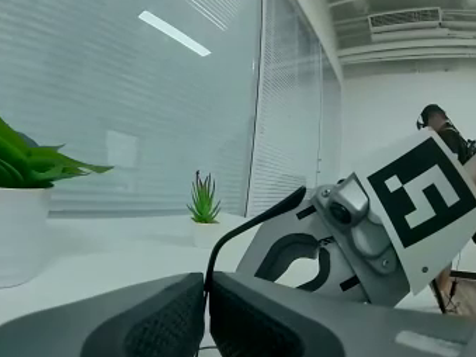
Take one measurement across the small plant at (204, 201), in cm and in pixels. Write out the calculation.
Real size: about 8.9 cm
Opposite edges: (201, 222), (209, 173)
Size in the image = sqrt((209 - 201)^2 + (222 - 173)^2) = 50 px
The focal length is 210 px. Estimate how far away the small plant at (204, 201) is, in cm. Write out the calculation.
Depth = focal length * real size / size in the image = 210 * 8.9 / 50 = 37.4 cm
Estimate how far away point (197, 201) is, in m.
0.38
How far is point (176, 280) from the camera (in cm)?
9.6
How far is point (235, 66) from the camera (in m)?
0.81
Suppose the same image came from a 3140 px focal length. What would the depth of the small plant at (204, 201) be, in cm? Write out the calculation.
Depth = focal length * real size / size in the image = 3140 * 8.9 / 50 = 558.9 cm
